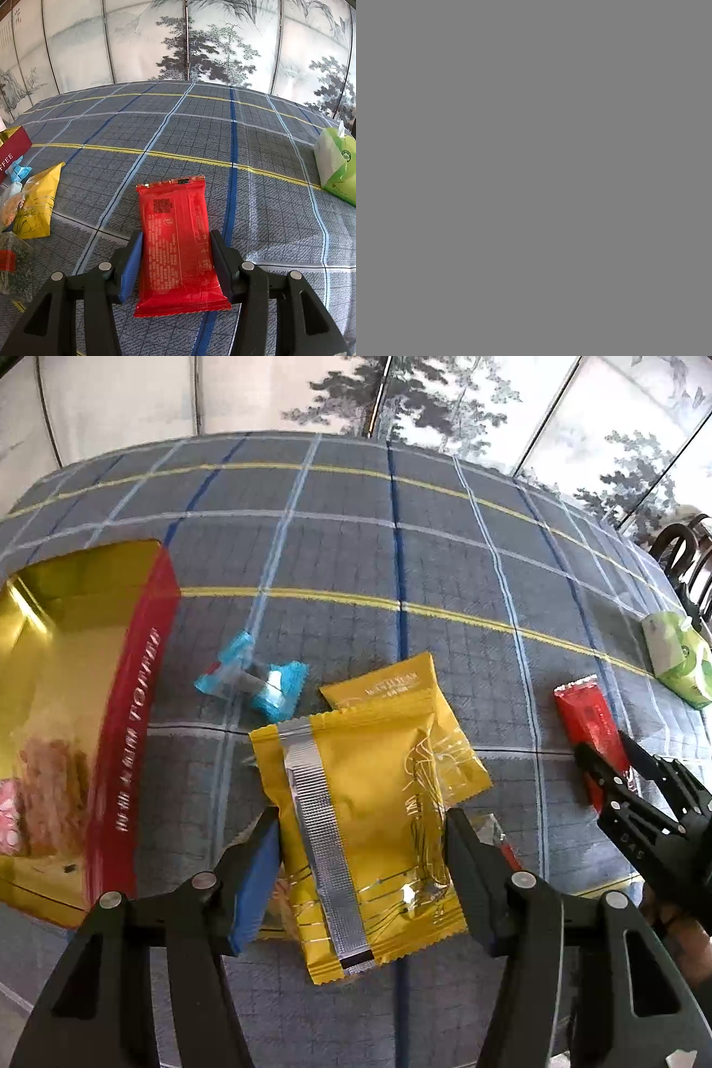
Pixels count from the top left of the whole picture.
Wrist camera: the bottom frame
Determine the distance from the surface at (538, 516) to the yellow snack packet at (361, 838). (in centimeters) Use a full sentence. The distance from the surface at (538, 516) to the yellow snack packet at (361, 838) is 49.3 centimeters.
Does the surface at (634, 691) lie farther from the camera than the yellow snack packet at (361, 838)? Yes
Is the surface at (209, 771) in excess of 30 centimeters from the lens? No
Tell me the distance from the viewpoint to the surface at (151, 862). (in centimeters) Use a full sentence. The surface at (151, 862) appears at a camera distance of 14.8 centimeters.
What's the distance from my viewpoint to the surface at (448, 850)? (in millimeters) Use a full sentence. Relative to the camera, the surface at (448, 850) sits at a depth of 93 millimeters.
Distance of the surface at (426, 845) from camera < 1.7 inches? No
